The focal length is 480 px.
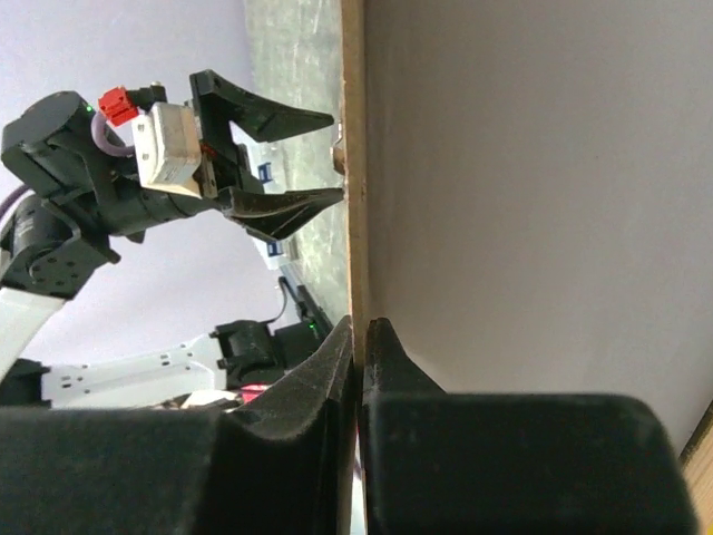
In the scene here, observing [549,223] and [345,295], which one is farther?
[345,295]

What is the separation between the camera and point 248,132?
44.5 centimetres

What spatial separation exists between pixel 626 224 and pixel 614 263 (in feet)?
0.049

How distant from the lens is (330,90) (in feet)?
1.485

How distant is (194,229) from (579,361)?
788 millimetres

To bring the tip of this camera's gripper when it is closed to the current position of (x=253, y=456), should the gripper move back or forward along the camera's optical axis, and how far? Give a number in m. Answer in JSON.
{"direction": "back", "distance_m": 0.105}

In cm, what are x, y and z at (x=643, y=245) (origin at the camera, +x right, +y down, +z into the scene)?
(10.2, -0.8, 16.4)

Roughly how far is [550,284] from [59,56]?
742mm

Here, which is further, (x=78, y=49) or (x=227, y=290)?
(x=227, y=290)

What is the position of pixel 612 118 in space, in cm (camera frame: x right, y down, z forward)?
(8.3, -4.8, 15.1)

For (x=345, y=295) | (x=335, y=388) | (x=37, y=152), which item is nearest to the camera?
(x=335, y=388)

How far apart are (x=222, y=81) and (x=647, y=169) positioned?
12.67 inches

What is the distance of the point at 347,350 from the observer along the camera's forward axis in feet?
0.366

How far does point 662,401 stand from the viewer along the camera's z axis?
18.3cm

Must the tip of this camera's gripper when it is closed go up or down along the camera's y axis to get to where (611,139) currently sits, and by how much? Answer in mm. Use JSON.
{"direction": "up", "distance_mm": 60}

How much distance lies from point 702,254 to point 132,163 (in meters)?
0.375

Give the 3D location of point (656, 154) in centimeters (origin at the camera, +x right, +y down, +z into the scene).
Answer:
(9.9, -3.7, 15.2)

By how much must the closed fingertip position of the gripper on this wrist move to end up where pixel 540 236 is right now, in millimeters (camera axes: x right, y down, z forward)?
(60, -29, 14)

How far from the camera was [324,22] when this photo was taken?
16.68 inches

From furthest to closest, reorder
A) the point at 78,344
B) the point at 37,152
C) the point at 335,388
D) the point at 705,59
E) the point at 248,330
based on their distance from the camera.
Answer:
1. the point at 78,344
2. the point at 248,330
3. the point at 37,152
4. the point at 705,59
5. the point at 335,388

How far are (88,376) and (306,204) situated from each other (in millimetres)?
362

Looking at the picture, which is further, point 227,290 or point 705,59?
point 227,290

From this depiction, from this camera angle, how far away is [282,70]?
0.590 m

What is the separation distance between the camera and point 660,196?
0.513 feet

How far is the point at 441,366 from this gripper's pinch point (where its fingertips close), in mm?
35

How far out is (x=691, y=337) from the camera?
0.557 feet

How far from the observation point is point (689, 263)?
0.161 meters
